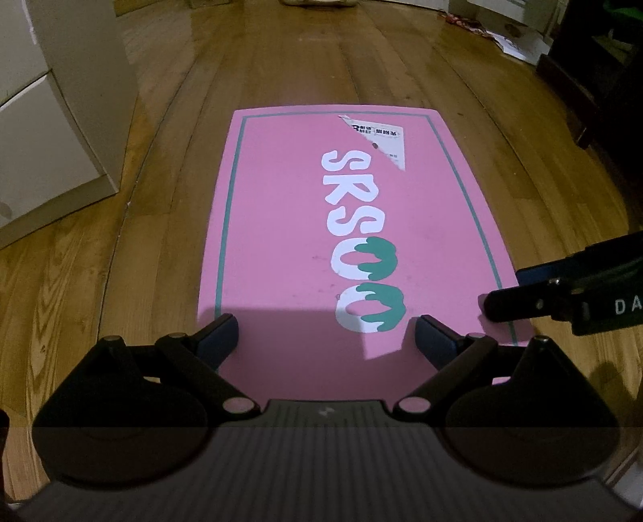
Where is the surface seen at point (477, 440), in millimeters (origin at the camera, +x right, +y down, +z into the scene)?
(32, 37, 50)

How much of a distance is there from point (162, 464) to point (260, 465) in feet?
0.063

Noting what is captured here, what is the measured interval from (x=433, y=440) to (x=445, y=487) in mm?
14

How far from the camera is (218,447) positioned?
4.9 cm

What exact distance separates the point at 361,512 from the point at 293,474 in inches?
0.55

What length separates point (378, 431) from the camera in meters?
0.056

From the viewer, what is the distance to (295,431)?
5.6cm

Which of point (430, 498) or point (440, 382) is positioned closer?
point (430, 498)

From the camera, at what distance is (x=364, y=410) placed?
0.208ft

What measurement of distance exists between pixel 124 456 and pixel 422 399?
69 millimetres

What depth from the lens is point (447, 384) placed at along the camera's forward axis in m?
0.073

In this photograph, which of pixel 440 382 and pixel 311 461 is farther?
pixel 440 382

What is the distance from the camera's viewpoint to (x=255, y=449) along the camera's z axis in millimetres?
50

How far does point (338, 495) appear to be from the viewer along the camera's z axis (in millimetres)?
39

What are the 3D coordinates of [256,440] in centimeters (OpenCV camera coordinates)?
(-1.4, 3.5, 5.3)

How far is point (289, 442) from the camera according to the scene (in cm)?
5.2
